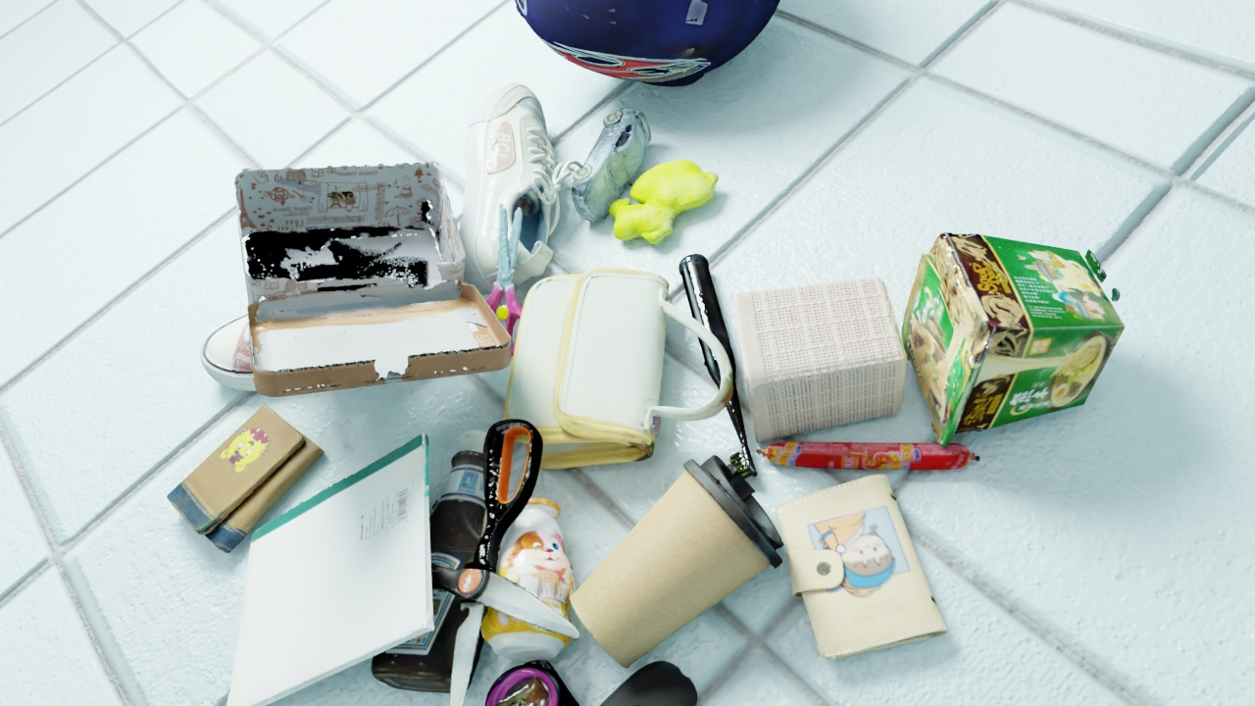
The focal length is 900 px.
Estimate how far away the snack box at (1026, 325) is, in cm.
62.2
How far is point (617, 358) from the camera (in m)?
0.682
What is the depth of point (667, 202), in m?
0.816
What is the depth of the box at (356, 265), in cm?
71.6
